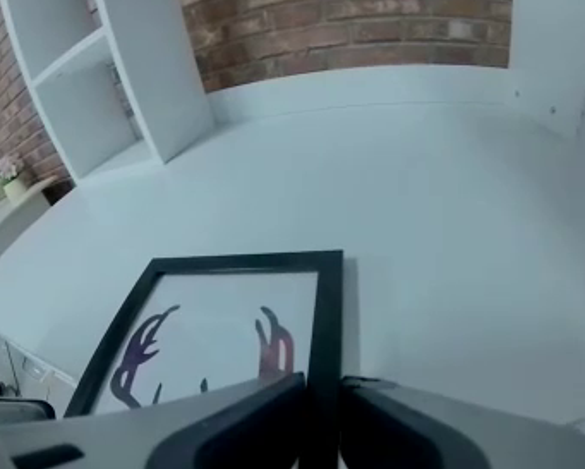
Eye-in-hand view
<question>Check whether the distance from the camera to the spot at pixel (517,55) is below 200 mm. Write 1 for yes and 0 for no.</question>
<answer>0</answer>
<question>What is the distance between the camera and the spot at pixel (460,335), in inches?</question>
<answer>4.6 in</answer>
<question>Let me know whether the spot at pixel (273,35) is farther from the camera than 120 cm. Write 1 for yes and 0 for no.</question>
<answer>0</answer>
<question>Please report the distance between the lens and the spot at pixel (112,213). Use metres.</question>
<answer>0.339 m</answer>
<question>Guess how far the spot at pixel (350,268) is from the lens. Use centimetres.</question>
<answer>16.8 cm</answer>
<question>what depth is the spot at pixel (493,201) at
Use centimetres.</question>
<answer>19.3 cm</answer>
